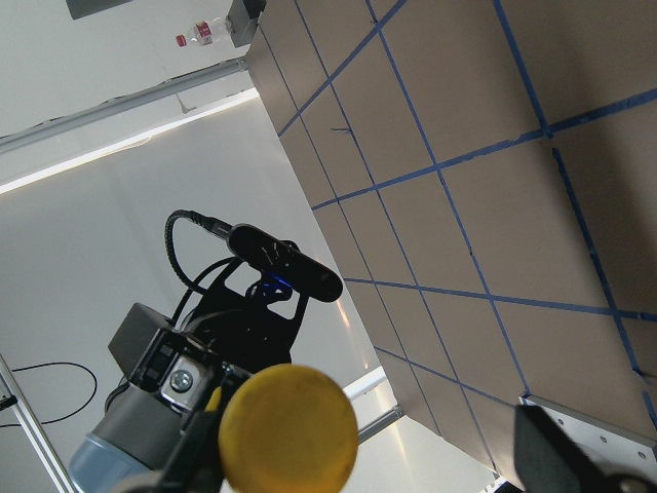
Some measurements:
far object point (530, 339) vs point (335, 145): point (335, 145)
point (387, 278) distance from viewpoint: 117 centimetres
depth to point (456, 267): 86 centimetres
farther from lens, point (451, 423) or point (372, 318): point (372, 318)
